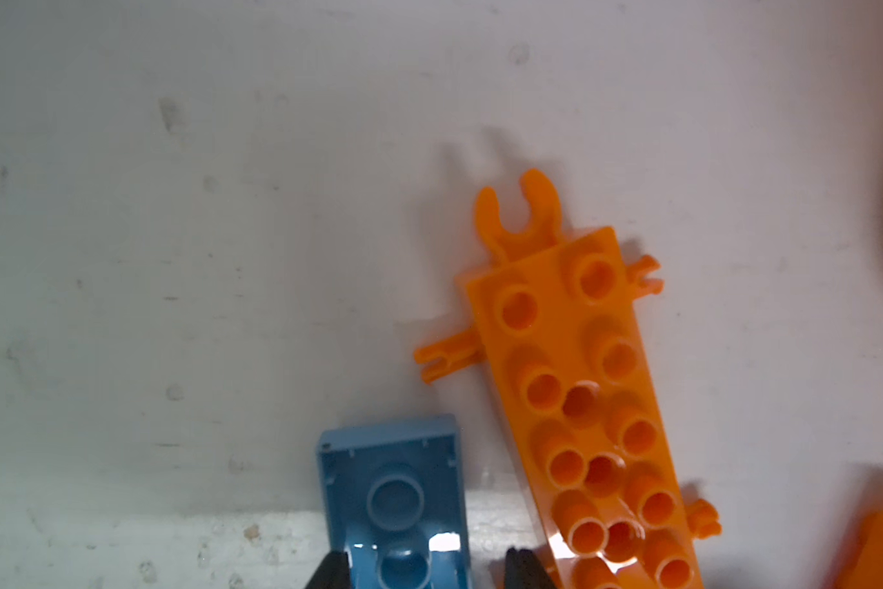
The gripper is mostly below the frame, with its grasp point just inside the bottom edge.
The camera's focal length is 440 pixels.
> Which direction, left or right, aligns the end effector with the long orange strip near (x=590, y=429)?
Right
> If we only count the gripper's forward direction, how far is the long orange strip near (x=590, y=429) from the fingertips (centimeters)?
About 1.3 cm
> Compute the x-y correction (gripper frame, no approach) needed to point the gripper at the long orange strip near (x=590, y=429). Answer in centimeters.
3.5 cm to the right, 2.7 cm up
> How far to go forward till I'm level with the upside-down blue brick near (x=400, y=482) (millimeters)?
About 12 mm
